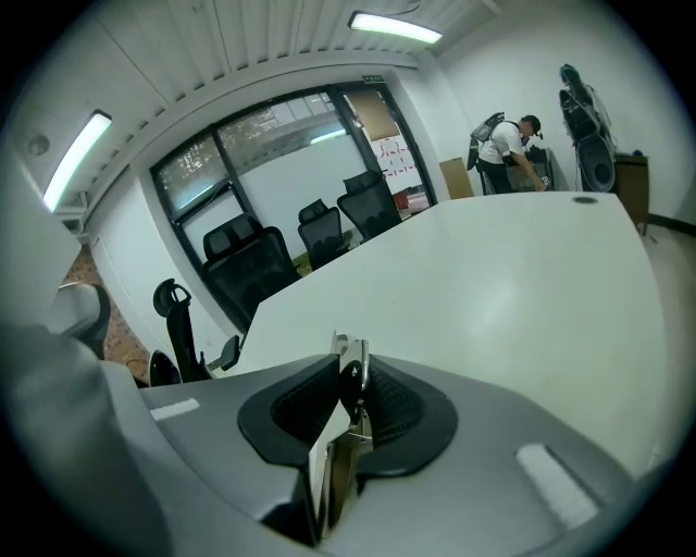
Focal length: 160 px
which one closer to camera, point [289, 200] or point [399, 193]? Return JSON.
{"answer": "point [289, 200]"}
If you measured straight from the glazed wall at pixel [284, 140] to point [413, 251] with a ruler, what would you get, in feet? No need to be exact. Return JSON.
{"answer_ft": 7}
How far back from the lens is point [336, 135], in feet? No need to be exact. Return JSON.
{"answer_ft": 6}
